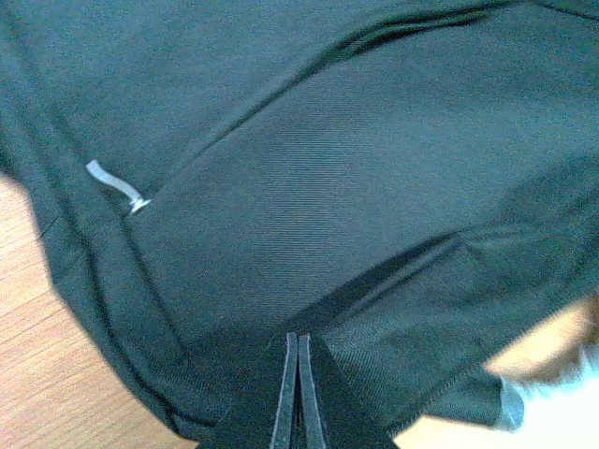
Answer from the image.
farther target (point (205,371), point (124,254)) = point (124,254)
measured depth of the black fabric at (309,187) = 23 centimetres
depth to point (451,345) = 18 centimetres
